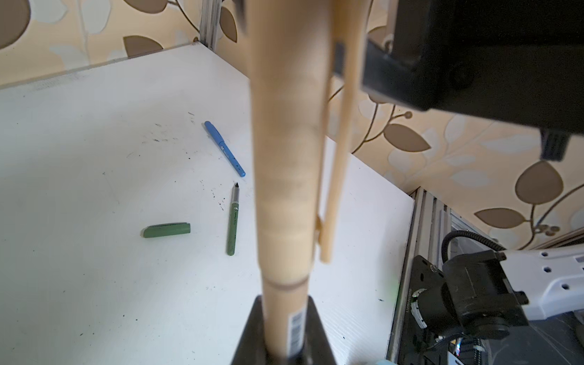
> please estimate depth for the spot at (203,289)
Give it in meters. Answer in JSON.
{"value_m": 0.305}
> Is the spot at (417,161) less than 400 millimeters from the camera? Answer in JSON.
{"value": false}
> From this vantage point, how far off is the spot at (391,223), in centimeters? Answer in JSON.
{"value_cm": 50.4}
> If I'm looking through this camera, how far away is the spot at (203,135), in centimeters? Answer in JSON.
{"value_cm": 45.4}
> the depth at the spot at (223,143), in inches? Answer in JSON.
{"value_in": 17.6}
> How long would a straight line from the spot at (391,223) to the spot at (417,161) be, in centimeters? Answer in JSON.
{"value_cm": 19.5}
